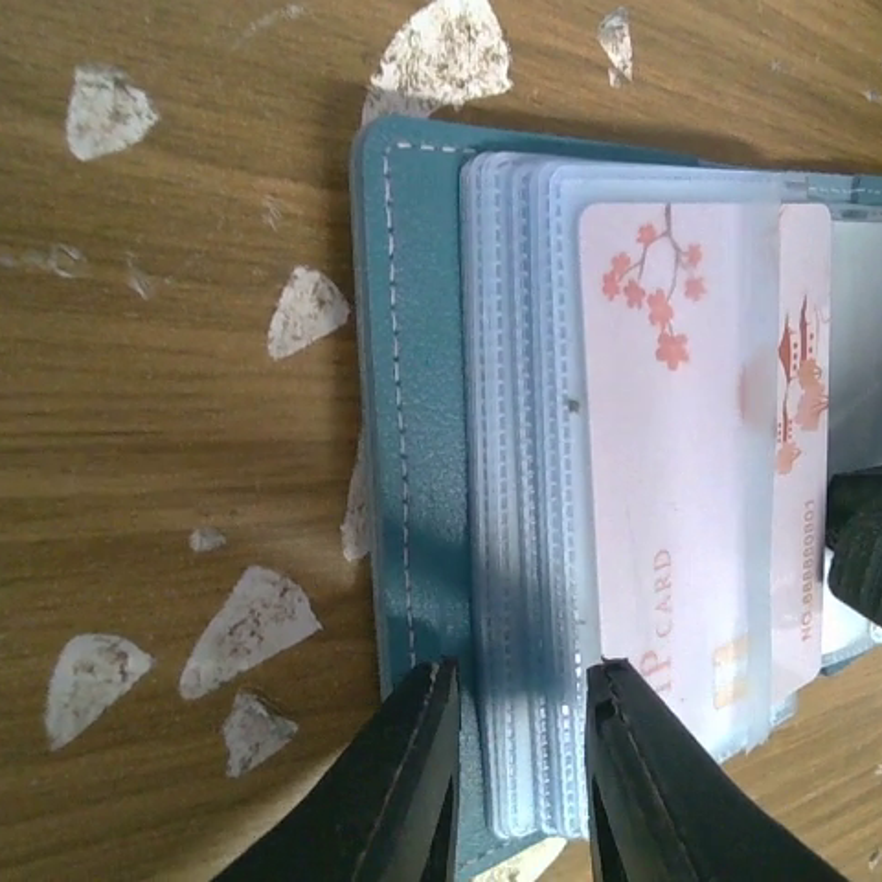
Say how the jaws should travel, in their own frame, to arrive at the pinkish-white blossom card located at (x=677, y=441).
right by 0.022 m, up by 0.029 m, forward by 0.021 m
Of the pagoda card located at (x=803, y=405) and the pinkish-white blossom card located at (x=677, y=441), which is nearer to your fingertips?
the pinkish-white blossom card
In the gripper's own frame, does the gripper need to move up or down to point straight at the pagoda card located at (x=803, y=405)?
up
